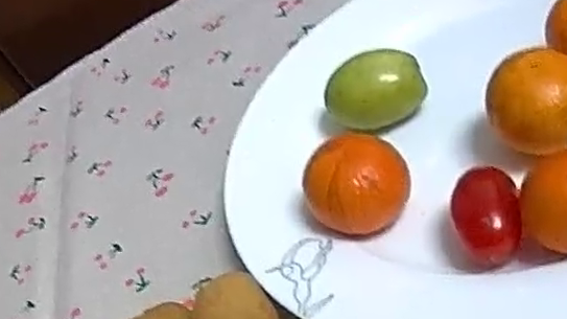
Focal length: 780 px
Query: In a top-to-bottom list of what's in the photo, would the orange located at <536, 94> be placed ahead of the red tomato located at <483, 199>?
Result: yes
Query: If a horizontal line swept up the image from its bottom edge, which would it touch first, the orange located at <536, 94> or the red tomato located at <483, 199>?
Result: the red tomato
